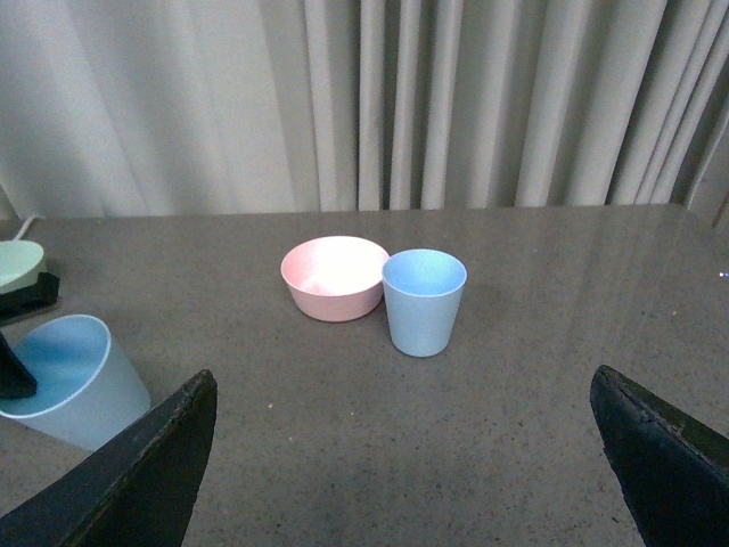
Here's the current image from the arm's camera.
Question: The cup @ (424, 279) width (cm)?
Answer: 6.5 centimetres

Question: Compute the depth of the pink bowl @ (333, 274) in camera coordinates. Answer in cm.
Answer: 55.0 centimetres

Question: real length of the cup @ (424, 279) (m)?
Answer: 0.104 metres

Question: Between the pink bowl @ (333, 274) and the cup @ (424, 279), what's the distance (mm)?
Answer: 136 millimetres

